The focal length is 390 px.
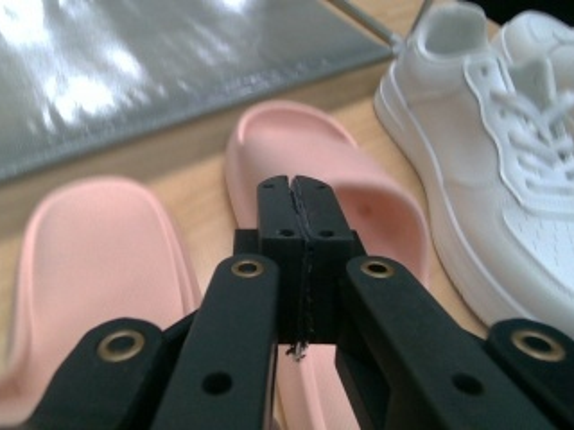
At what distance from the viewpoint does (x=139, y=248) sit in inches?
8.39

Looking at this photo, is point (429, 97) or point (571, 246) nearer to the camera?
point (571, 246)

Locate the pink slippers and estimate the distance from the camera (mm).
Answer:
[95,269], 200 mm

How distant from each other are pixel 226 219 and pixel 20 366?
143 millimetres

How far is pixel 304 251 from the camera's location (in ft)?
0.278

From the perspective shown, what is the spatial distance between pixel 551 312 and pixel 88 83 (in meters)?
0.365

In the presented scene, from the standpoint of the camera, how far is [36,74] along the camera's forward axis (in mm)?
311

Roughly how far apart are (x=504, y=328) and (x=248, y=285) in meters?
0.043

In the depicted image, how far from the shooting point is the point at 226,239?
0.257 metres

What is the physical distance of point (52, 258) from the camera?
196 mm

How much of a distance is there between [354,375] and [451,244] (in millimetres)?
216

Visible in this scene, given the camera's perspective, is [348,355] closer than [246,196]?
Yes

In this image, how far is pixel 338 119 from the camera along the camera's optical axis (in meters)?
0.359

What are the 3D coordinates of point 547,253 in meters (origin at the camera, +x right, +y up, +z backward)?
(0.146, -0.022, -0.226)

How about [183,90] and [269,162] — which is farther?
[183,90]

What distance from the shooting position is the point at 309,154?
8.63 inches

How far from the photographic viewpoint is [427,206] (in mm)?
314

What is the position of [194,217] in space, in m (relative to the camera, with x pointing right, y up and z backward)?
(-0.063, -0.002, -0.262)
